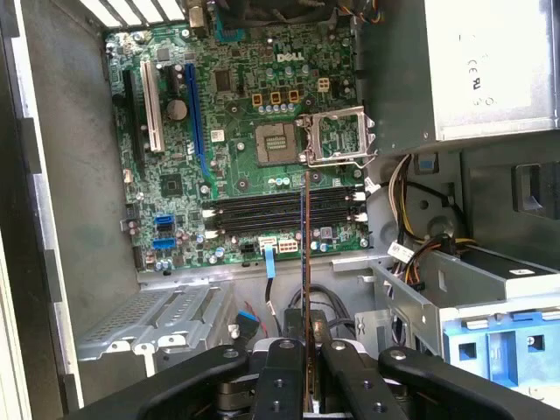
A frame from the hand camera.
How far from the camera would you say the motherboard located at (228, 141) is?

I'd say 35.0 cm.

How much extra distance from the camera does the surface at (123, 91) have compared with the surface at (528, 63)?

Close to 13.1 cm.

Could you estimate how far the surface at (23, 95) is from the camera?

Roughly 19.6 cm.

